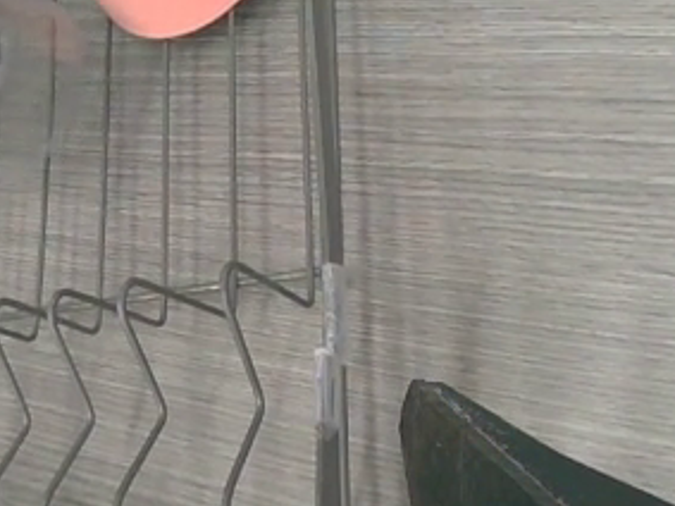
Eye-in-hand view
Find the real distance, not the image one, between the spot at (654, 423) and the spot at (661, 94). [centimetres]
10.9 centimetres

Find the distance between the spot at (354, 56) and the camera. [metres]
0.376 metres

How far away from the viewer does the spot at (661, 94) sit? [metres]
0.333 metres

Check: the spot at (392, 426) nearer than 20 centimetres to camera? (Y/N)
N

